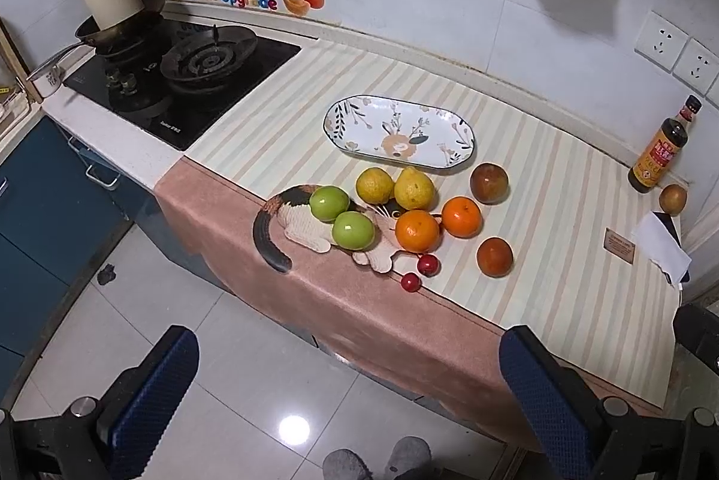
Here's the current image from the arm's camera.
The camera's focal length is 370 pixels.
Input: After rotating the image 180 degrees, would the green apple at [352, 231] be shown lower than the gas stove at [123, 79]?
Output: no
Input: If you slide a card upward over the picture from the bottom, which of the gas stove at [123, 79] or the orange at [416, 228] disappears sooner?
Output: the orange
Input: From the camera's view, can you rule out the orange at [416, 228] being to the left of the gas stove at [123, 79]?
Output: yes
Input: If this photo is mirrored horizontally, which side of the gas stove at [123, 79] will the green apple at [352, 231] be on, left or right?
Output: left
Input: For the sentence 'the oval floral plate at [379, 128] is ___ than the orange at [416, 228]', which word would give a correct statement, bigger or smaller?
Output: bigger
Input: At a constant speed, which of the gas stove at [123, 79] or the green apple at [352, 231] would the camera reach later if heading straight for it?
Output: the gas stove
